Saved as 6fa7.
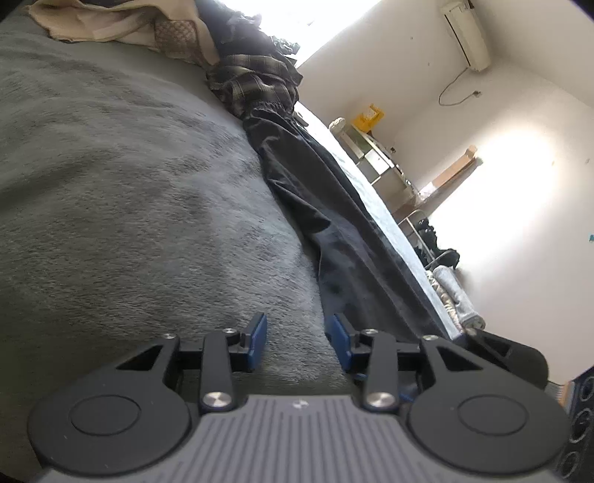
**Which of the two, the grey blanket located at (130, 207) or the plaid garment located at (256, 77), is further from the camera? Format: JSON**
{"value": "plaid garment"}

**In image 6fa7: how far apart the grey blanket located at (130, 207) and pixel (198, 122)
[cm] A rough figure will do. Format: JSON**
{"value_cm": 18}

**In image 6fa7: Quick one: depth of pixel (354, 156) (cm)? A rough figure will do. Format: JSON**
{"value_cm": 218}

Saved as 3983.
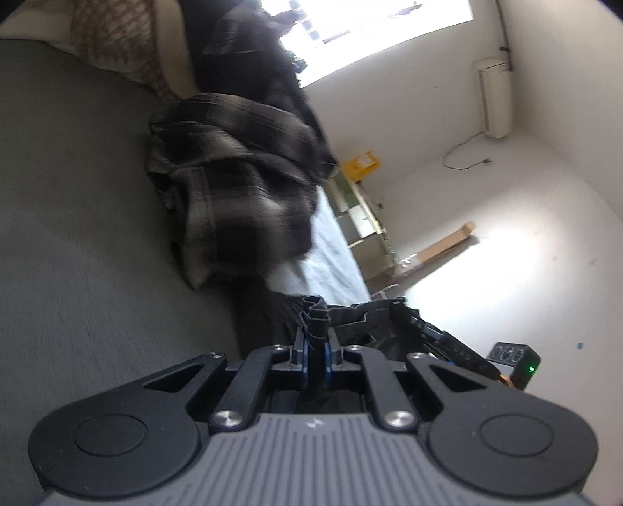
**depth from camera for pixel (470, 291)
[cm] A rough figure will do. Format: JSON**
{"value_cm": 187}

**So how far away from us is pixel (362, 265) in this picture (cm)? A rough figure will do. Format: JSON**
{"value_cm": 209}

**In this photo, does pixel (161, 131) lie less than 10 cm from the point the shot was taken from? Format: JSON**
{"value": false}

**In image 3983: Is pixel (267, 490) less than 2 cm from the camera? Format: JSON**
{"value": false}

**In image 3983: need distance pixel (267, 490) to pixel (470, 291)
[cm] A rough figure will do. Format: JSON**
{"value_cm": 216}

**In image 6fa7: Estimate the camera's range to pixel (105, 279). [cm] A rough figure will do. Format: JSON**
{"value_cm": 10}

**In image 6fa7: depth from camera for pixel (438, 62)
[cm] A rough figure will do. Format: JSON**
{"value_cm": 204}

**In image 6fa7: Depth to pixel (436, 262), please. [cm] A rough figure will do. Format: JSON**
{"value_cm": 172}

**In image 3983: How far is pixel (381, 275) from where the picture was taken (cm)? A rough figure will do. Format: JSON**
{"value_cm": 211}

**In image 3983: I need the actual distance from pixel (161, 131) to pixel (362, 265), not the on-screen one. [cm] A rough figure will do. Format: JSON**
{"value_cm": 195}

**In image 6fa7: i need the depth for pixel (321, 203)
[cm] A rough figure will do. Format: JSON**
{"value_cm": 37}

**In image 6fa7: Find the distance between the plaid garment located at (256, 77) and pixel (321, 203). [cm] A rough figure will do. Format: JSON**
{"value_cm": 26}

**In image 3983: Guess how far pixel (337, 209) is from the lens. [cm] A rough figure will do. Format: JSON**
{"value_cm": 211}

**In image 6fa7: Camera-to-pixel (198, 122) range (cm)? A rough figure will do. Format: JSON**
{"value_cm": 27}

